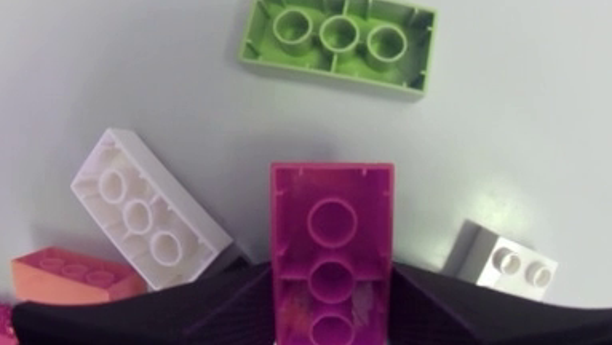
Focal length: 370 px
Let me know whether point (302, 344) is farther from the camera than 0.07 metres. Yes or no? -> yes
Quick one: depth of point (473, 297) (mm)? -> 64 millimetres
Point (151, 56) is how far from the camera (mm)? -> 142 millimetres
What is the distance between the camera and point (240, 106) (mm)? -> 139 millimetres
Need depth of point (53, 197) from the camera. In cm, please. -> 15.1 centimetres
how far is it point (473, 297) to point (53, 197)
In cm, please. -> 18.4 centimetres
